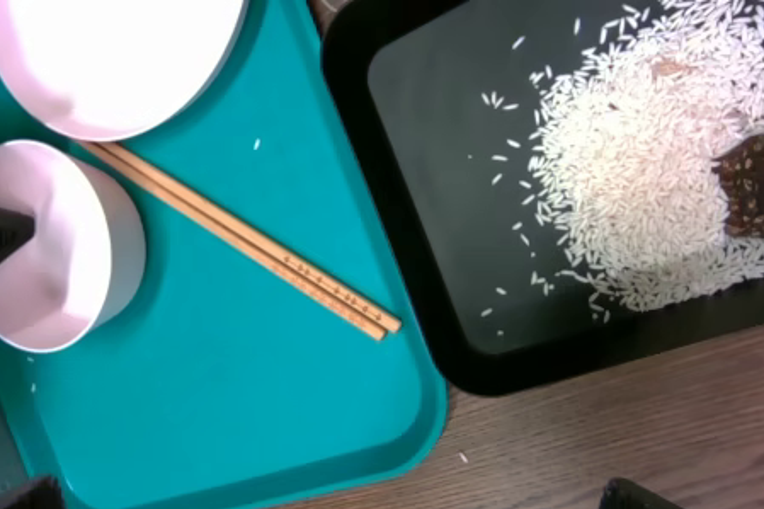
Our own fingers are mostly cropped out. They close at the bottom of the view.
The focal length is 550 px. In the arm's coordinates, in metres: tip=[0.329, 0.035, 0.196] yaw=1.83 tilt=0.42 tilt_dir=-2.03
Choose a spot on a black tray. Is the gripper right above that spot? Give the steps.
Black tray: pixel (419, 79)
Spot straight below the gripper: (456, 314)
Error right in the picture ≈ -0.022 m
Error up in the picture ≈ 0.116 m
Picture right, in the arm's axes = (cos(yaw), sin(yaw)) = (cos(1.83), sin(1.83)) = (-0.256, 0.967)
Picture up, in the arm's axes = (-sin(yaw), cos(yaw)) = (-0.967, -0.256)
Move = error right × picture right + error up × picture up = -0.022 × (-0.256, 0.967) + 0.116 × (-0.967, -0.256) = (-0.107, -0.051) m
Goal = tip + move = (0.329, 0.035) + (-0.107, -0.051) = (0.222, -0.016) m
Distance to move = √((-0.107)² + (-0.051)²) = 0.119 m
Lined up (within 0.02 m)? 0.119 ≥ 0.02, so no
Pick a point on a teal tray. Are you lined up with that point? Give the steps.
Teal tray: pixel (225, 407)
Spot straight below the gripper: (456, 314)
Error right in the picture ≈ -0.136 m
Error up in the picture ≈ -0.068 m
Picture right, in the arm's axes = (cos(yaw), sin(yaw)) = (cos(1.83), sin(1.83)) = (-0.256, 0.967)
Picture up, in the arm's axes = (-sin(yaw), cos(yaw)) = (-0.967, -0.256)
Move = error right × picture right + error up × picture up = -0.136 × (-0.256, 0.967) + (-0.068) × (-0.967, -0.256) = (0.101, -0.114) m
Goal = tip + move = (0.329, 0.035) + (0.101, -0.114) = (0.430, -0.079) m
Distance to move = √(0.101² + (-0.114)²) = 0.152 m
Lined up (within 0.02 m)? 0.152 ≥ 0.02, so no
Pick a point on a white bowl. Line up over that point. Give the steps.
White bowl: pixel (58, 288)
Spot straight below the gripper: (456, 314)
Error right in the picture ≈ -0.246 m
Error up in the picture ≈ 0.002 m
Picture right, in the arm's axes = (cos(yaw), sin(yaw)) = (cos(1.83), sin(1.83)) = (-0.256, 0.967)
Picture up, in the arm's axes = (-sin(yaw), cos(yaw)) = (-0.967, -0.256)
Move = error right × picture right + error up × picture up = -0.246 × (-0.256, 0.967) + 0.002 × (-0.967, -0.256) = (0.061, -0.238) m
Goal = tip + move = (0.329, 0.035) + (0.061, -0.238) = (0.390, -0.203) m
Distance to move = √(0.061² + (-0.238)²) = 0.246 m
Lined up before moving (within 0.02 m)? 0.246 ≥ 0.02, so no
